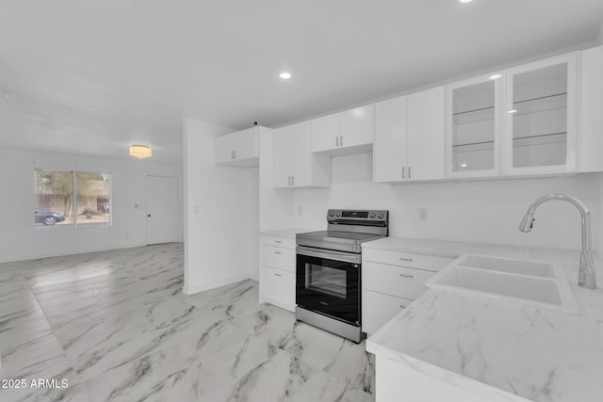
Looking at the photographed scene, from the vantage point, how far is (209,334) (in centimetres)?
269

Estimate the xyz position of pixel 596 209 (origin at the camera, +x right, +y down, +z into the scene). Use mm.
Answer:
(2088, 60, 2061)

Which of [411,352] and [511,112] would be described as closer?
[411,352]

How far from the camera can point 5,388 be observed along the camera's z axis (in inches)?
75.9

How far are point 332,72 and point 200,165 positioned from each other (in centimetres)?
223

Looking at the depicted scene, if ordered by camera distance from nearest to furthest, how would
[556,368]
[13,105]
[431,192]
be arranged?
1. [556,368]
2. [431,192]
3. [13,105]

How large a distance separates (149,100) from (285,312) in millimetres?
2771

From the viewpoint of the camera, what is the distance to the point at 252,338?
2607mm

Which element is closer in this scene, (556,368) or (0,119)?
(556,368)

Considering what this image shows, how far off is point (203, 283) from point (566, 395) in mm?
3936

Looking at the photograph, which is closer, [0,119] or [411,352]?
[411,352]

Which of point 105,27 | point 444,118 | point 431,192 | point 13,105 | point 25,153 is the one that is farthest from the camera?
point 25,153

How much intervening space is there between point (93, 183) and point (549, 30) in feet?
27.1

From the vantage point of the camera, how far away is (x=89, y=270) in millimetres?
5133

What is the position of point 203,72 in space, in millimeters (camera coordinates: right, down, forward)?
(-851, -1118, 2545)

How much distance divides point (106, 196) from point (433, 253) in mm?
7578

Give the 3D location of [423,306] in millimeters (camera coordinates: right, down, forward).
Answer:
(417, 360, 996)

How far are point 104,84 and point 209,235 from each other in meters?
2.12

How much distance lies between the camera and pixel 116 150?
5977mm

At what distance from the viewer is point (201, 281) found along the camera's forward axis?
3.93m

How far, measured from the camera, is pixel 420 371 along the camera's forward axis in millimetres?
660

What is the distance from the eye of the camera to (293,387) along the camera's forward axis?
1.94 meters

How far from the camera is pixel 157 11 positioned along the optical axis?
1739 mm
